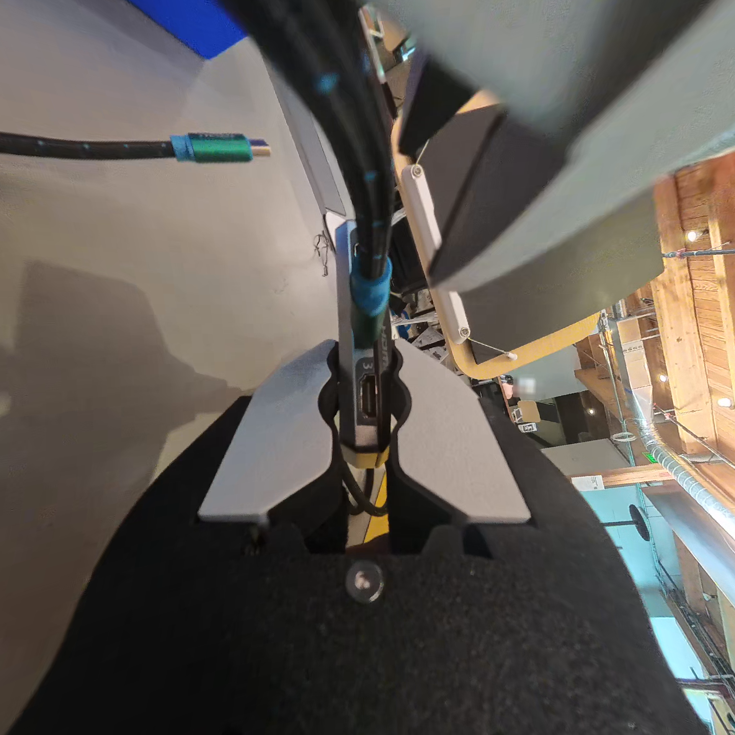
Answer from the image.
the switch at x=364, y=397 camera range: 103 millimetres
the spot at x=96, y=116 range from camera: 162 millimetres
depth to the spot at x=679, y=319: 4219 millimetres
